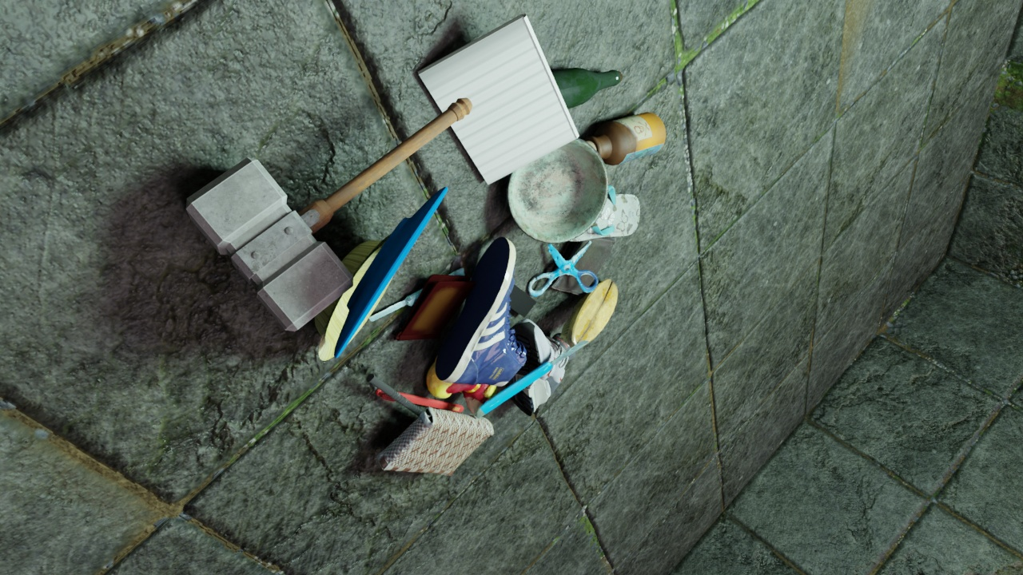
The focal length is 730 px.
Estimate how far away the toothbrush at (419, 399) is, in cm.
117.2
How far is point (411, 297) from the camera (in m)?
1.04
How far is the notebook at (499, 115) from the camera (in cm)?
93.6
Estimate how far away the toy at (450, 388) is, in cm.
117.9
